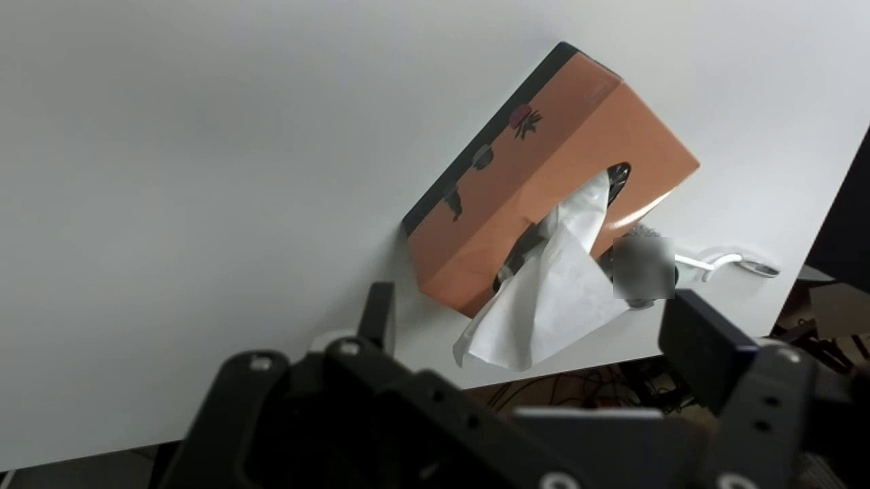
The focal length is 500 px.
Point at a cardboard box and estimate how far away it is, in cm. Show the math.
Position in the image: (572, 126)
Opposite edges: (424, 292), (638, 96)
Apparent size = √((638 − 424)² + (292 − 96)²) = 290 px
Physical size ≈ 23.1 cm
Depth = focal length × physical size / apparent size = 500 × 23.1 / 290 = 39.8 cm
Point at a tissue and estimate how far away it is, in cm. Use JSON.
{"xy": [554, 303], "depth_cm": 35.3}
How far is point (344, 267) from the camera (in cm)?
56.2
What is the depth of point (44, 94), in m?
0.41
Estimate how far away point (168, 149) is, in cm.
45.0
